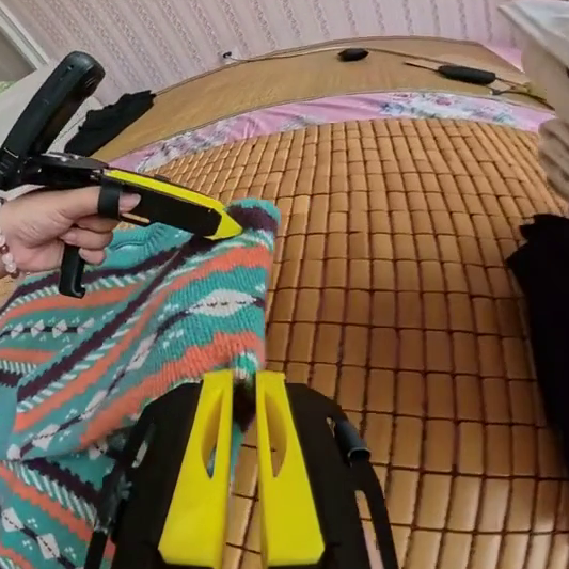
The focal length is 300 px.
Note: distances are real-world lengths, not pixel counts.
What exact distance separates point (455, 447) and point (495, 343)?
94 millimetres

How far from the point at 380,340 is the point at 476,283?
111mm

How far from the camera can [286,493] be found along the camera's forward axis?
2.38 inches

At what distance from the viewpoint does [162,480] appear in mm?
59

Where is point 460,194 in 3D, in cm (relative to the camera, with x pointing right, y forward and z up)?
(21.0, 33.4, 11.7)

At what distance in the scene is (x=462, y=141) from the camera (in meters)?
0.410

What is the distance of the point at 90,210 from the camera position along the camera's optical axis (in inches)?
6.92

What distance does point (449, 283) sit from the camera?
260 millimetres

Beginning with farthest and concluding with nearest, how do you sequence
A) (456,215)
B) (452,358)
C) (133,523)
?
(456,215), (452,358), (133,523)

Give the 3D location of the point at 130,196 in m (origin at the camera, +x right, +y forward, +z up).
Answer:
(-0.097, 0.182, 0.063)

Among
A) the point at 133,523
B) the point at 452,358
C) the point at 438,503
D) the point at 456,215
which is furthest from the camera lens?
the point at 456,215

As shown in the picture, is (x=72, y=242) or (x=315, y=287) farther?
(x=315, y=287)

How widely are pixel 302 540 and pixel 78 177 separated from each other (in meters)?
0.229

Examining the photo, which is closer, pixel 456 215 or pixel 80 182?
pixel 80 182

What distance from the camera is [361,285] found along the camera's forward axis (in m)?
0.280

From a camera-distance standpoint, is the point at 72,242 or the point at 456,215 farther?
the point at 456,215

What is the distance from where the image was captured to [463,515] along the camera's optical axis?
0.467 feet

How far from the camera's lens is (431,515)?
0.485ft

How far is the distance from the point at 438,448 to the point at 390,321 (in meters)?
0.109

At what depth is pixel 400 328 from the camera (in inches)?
9.60

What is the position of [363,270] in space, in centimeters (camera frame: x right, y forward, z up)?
(7.5, 29.0, 1.5)

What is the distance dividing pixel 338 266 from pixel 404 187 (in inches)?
6.04

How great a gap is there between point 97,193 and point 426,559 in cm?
32.4
